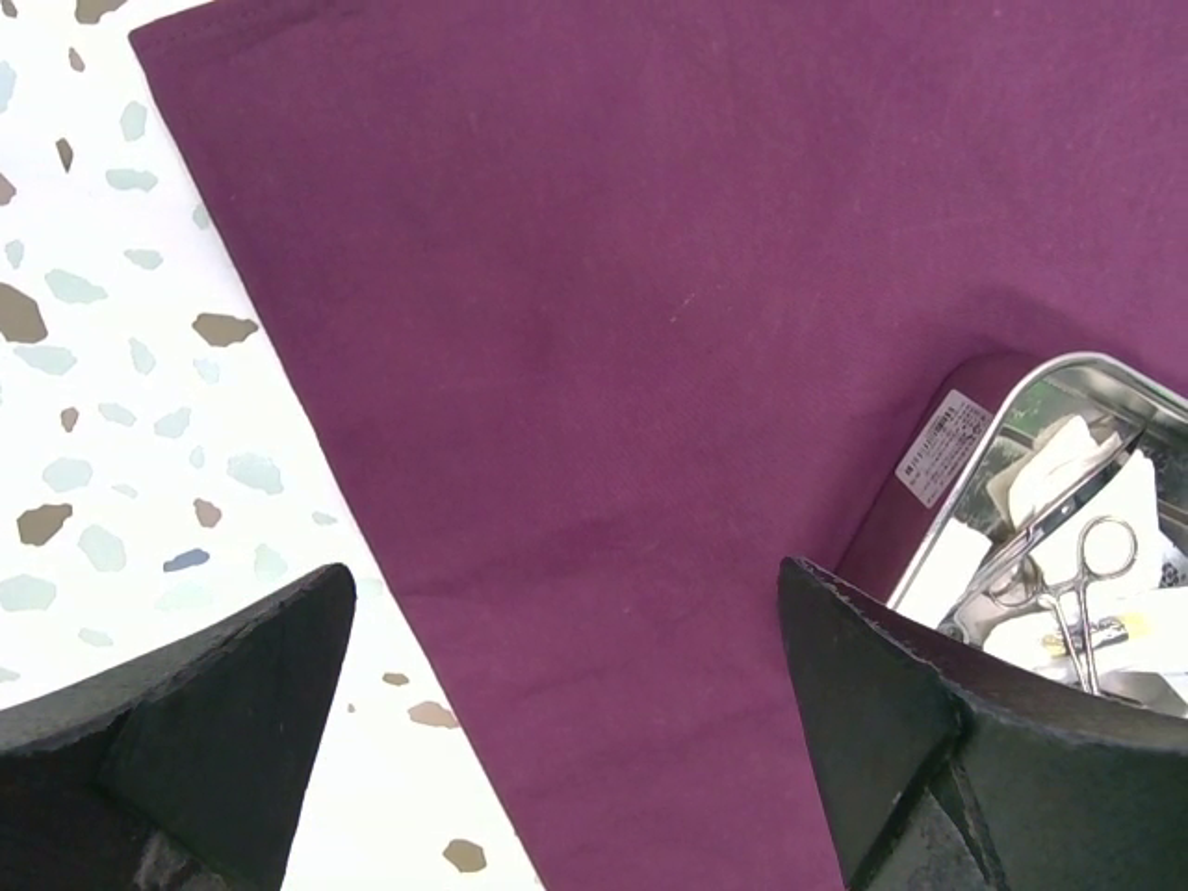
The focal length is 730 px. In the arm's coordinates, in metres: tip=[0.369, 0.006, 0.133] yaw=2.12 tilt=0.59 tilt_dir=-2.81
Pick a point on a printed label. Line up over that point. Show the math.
Printed label: at (938, 455)
Where the gripper would land: (532, 433)
Offset right in the picture ≈ 0.147 m
Offset up in the picture ≈ -0.008 m
Picture right, in the arm's axes = (cos(yaw), sin(yaw)) = (cos(2.12), sin(2.12)) = (-0.522, 0.853)
Picture up, in the arm's axes = (-sin(yaw), cos(yaw)) = (-0.853, -0.522)
Move = offset right × picture right + offset up × picture up = 0.147 × (-0.522, 0.853) + (-0.008) × (-0.853, -0.522) = (-0.070, 0.130) m
Target = tip + move = (0.369, 0.006) + (-0.070, 0.130) = (0.299, 0.136) m
Length of the move = √((-0.070)² + 0.130²) = 0.148 m
Lined up before moving (within 0.02 m)? 0.148 ≥ 0.02, so no
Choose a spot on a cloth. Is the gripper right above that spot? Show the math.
Cloth: at (620, 283)
Where the gripper would land: (532, 433)
Offset right in the picture ≈ 0.031 m
Offset up in the picture ≈ 0.053 m
Picture right, in the arm's axes = (cos(yaw), sin(yaw)) = (cos(2.12), sin(2.12)) = (-0.522, 0.853)
Picture up, in the arm's axes = (-sin(yaw), cos(yaw)) = (-0.853, -0.522)
Move = offset right × picture right + offset up × picture up = 0.031 × (-0.522, 0.853) + 0.053 × (-0.853, -0.522) = (-0.061, -0.001) m
Target = tip + move = (0.369, 0.006) + (-0.061, -0.001) = (0.308, 0.005) m
Length of the move = √((-0.061)² + (-0.001)²) = 0.061 m
Lined up (within 0.02 m)? 0.061 ≥ 0.02, so no
